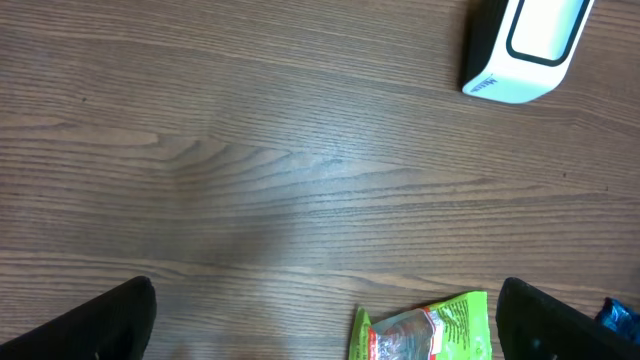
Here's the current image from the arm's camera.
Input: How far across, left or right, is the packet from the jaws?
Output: right 0.127m
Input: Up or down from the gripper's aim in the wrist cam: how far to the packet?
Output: down 0.228m
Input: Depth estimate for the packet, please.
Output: around 0.350m
